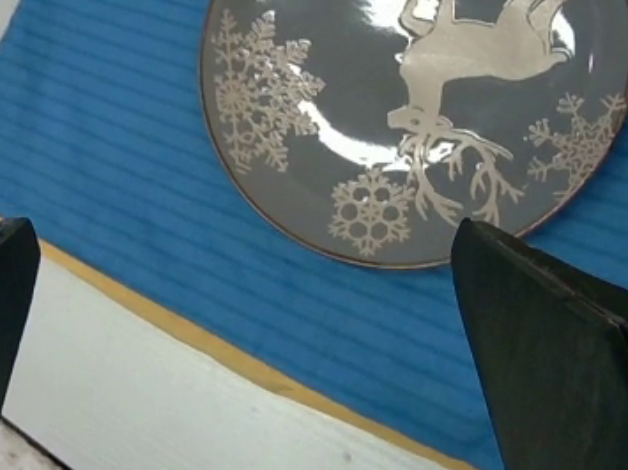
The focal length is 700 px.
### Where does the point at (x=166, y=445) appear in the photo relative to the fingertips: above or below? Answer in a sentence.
In the photo, the point at (x=166, y=445) is below the fingertips.

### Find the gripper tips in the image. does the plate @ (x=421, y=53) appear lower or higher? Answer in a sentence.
In the image, the plate @ (x=421, y=53) appears higher than the gripper tips.

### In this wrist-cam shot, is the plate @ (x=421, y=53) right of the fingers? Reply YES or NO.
YES.

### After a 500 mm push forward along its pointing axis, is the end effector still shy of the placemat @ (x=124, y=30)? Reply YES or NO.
NO.

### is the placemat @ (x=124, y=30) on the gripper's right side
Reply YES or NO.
NO.

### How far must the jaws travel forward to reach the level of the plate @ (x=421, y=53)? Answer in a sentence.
For the fingertips to be even with the plate @ (x=421, y=53), the arm must advance 177 mm.

